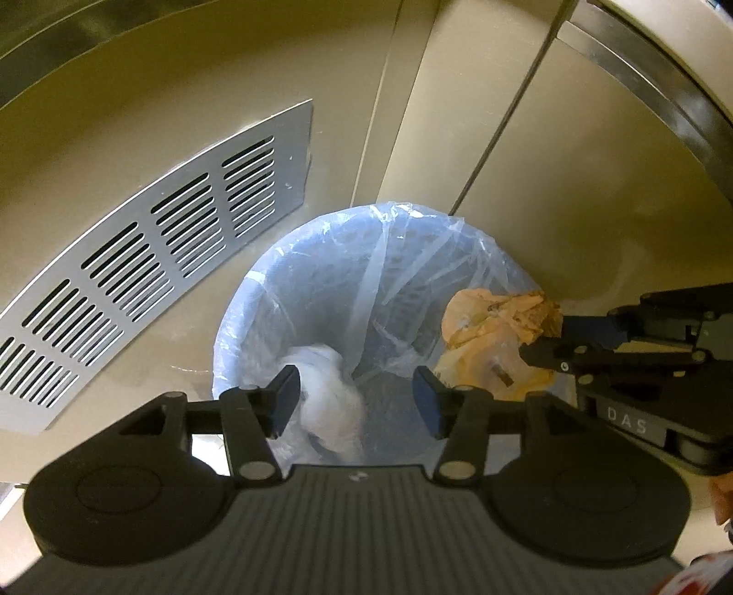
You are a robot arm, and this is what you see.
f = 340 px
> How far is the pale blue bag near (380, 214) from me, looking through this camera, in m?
About 0.249m from the camera.
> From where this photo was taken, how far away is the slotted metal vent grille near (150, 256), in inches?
5.2in from the camera.
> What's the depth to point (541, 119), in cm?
It's about 16.7cm away.
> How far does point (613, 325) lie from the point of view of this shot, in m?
0.147m.
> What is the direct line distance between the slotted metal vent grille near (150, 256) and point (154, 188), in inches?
Somewhere around 1.4in.
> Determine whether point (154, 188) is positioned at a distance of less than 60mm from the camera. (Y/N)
N.
